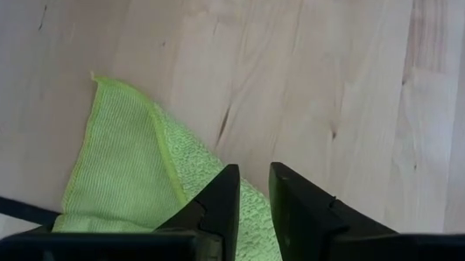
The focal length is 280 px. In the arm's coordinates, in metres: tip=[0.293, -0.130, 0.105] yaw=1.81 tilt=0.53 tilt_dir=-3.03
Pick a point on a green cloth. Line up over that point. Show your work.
Green cloth: at (129, 177)
Spot straight below the gripper: (225, 177)
Error right in the picture ≈ -0.072 m
Error up in the picture ≈ 0.000 m
Picture right, in the arm's axes = (cos(yaw), sin(yaw)) = (cos(1.81), sin(1.81)) = (-0.237, 0.972)
Picture up, in the arm's axes = (-sin(yaw), cos(yaw)) = (-0.972, -0.237)
Move = error right · picture right + error up · picture up = -0.072 · (-0.237, 0.972) + 0.000 · (-0.972, -0.237) = (0.017, -0.070) m
Target = tip + move = (0.293, -0.130) + (0.017, -0.070) = (0.310, -0.200) m
Distance to move = √(0.017² + (-0.070)²) = 0.072 m
Lined up to begin with (within 0.02 m)? 0.072 ≥ 0.02, so no
